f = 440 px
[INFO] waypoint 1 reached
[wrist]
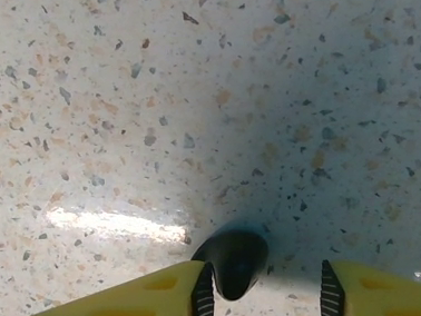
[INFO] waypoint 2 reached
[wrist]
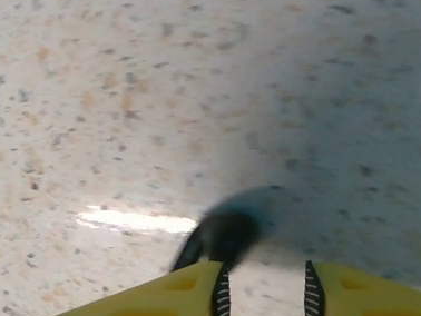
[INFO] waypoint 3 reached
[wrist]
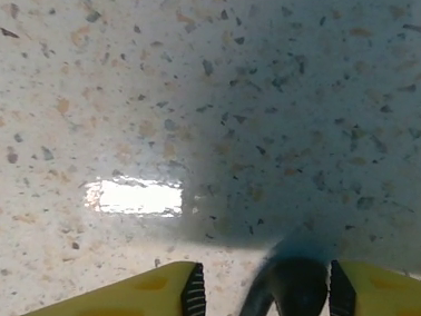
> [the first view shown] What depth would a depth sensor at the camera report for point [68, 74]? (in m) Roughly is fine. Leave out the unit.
0.11
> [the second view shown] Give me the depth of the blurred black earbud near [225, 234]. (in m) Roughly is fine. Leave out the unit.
0.11
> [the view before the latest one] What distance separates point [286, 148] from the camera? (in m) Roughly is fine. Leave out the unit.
0.10
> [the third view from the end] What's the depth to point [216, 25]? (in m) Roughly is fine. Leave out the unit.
0.10
